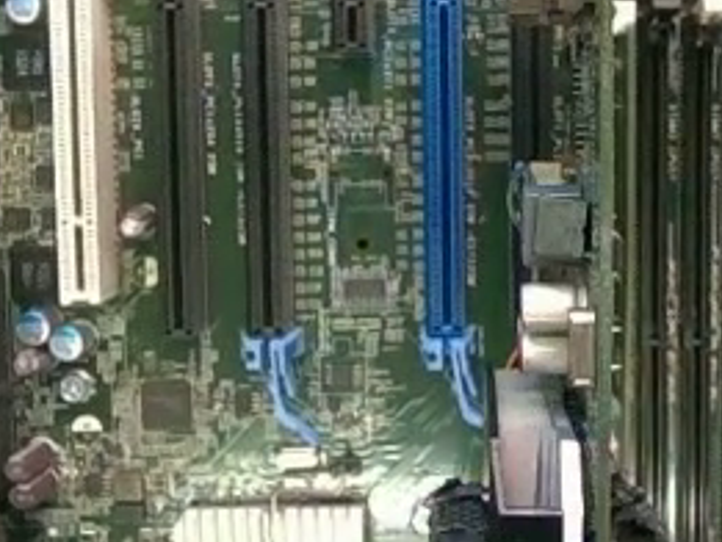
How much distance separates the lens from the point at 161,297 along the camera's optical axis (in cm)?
26.4

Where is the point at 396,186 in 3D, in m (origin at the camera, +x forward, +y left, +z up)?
(0.256, -0.009, 0.020)

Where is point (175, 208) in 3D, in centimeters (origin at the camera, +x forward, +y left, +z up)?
(26.0, 4.3, 1.5)

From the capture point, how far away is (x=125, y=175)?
260 mm

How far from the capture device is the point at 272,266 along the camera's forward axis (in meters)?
0.260

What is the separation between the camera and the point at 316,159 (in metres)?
0.256

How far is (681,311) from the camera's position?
0.252m

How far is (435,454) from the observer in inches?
10.39

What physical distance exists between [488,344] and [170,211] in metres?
0.081

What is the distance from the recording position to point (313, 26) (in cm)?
25.2

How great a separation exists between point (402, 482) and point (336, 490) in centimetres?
1.6

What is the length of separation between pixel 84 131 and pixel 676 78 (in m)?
0.135

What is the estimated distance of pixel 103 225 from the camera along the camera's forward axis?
253mm

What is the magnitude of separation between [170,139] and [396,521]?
105 millimetres
